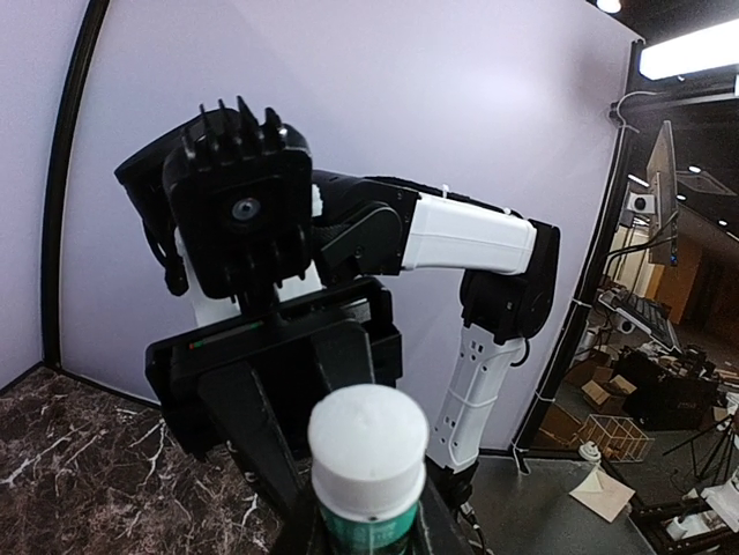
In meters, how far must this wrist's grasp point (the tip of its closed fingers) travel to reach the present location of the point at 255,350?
0.062

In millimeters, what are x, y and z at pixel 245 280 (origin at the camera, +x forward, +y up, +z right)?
(112, 0, -33)

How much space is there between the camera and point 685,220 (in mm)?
3735

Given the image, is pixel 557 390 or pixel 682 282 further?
pixel 682 282

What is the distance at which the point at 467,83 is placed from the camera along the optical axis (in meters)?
0.581

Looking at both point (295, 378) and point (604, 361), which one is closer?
point (295, 378)

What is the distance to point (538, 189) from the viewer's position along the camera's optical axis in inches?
24.70

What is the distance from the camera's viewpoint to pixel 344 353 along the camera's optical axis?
0.133 m

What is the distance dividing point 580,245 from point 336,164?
46.2cm

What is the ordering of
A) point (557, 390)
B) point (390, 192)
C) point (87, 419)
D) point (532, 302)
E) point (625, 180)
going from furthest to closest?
1. point (557, 390)
2. point (625, 180)
3. point (87, 419)
4. point (532, 302)
5. point (390, 192)

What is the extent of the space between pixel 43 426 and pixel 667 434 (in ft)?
13.235

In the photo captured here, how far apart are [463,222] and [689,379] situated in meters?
3.642

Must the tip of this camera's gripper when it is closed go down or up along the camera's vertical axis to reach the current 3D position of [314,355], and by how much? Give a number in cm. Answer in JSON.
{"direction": "up", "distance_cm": 2.8}

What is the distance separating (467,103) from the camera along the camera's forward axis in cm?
58.9

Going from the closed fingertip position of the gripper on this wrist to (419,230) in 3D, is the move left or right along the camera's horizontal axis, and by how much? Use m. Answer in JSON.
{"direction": "right", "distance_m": 0.038}

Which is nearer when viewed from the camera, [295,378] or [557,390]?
[295,378]

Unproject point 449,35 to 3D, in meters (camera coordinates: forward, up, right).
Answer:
(0.559, 0.402, 0.148)

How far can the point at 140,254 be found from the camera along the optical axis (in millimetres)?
640

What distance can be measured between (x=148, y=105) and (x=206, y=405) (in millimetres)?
651

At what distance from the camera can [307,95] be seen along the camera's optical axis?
0.583 m

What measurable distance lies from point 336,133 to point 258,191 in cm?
55.0

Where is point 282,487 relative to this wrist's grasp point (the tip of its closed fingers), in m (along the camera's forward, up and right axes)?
(0.009, -0.005, -0.025)

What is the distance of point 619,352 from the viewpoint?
321.0cm

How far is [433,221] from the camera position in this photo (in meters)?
0.276

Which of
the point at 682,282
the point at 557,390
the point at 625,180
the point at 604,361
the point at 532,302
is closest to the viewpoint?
the point at 532,302

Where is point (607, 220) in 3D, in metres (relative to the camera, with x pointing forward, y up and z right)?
(0.628, 0.108, 0.457)

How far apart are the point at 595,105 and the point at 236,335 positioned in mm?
733
